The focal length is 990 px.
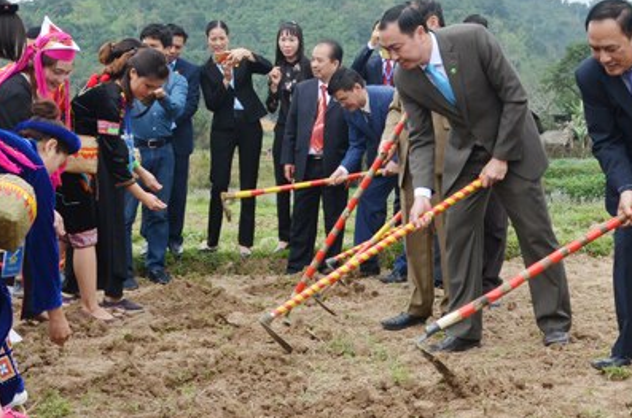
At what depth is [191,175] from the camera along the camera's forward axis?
20077 millimetres

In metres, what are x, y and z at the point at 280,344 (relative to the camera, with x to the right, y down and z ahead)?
(-0.20, 0.77, 5.64)

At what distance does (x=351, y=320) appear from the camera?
6.92 m

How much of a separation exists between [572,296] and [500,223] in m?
1.02

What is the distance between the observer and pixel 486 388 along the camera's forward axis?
4.74 meters

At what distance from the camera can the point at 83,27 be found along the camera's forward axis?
5463 cm

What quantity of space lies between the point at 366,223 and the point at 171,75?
6.84 feet

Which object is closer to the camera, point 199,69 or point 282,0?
point 199,69

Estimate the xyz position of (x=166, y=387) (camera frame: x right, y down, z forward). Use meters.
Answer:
(-0.74, 0.88, 4.92)

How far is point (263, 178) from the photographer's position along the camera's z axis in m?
20.2

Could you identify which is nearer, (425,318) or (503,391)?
(503,391)

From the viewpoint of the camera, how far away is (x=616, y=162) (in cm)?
531

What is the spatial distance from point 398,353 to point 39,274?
2.32 m

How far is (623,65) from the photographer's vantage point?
5114 millimetres

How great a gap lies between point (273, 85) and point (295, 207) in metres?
1.55

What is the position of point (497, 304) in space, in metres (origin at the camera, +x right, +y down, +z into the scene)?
(1.33, 0.70, 7.33)

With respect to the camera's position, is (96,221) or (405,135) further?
(405,135)

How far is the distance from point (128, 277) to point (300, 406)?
349 cm

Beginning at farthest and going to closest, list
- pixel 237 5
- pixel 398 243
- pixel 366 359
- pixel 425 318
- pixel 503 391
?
1. pixel 237 5
2. pixel 398 243
3. pixel 425 318
4. pixel 366 359
5. pixel 503 391

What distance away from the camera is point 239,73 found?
30.8 feet

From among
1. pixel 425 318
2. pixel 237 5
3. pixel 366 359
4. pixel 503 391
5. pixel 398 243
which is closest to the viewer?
pixel 503 391

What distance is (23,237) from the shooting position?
3.83 meters

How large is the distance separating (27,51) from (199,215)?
7.93 m
